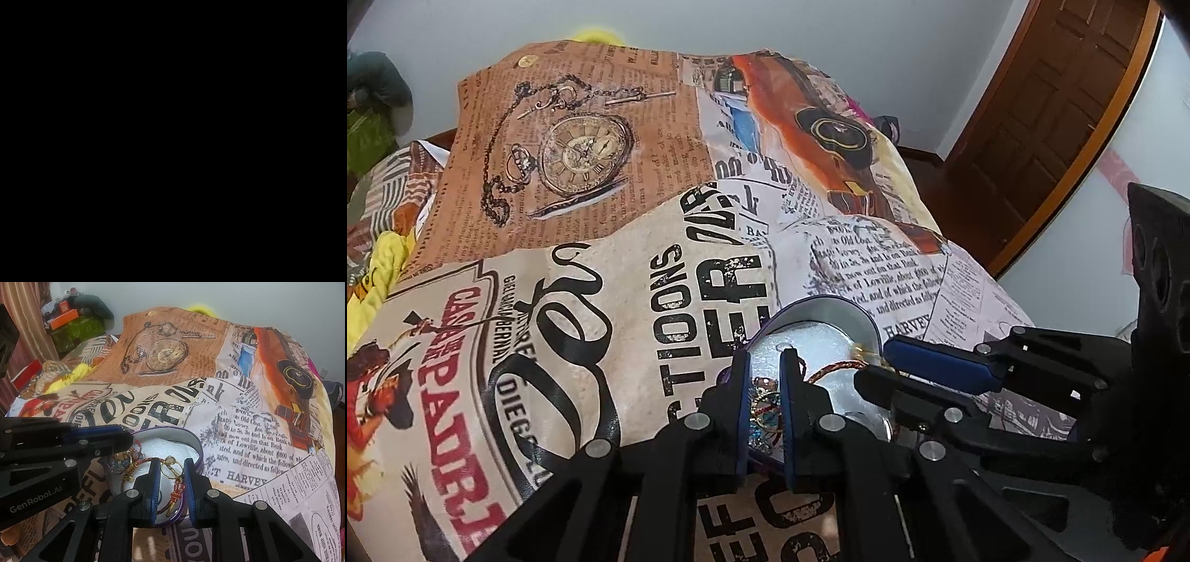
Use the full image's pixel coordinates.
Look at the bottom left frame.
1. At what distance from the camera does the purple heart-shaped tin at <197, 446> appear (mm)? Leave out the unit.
148
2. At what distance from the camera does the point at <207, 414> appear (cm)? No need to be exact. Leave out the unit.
20
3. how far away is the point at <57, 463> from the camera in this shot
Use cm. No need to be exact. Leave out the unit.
7
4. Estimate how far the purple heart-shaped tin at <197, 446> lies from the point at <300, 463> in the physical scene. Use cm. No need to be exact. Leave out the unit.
14
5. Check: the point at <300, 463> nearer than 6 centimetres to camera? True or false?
False
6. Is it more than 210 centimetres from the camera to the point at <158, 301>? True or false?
False
